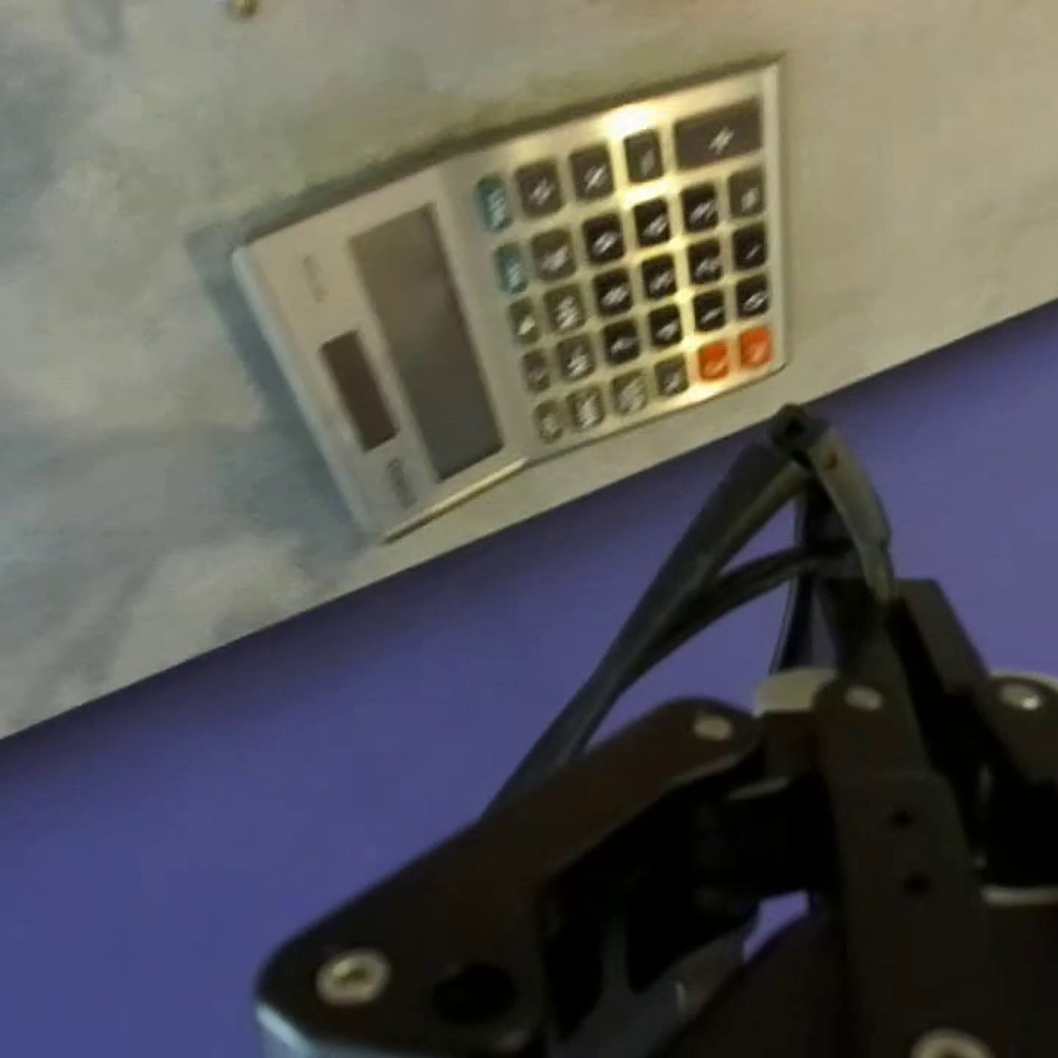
As far as I can tell, the calculator is 29.2 centimeters from the camera.
A ruler laid along the calculator would read about 14.4 centimeters.
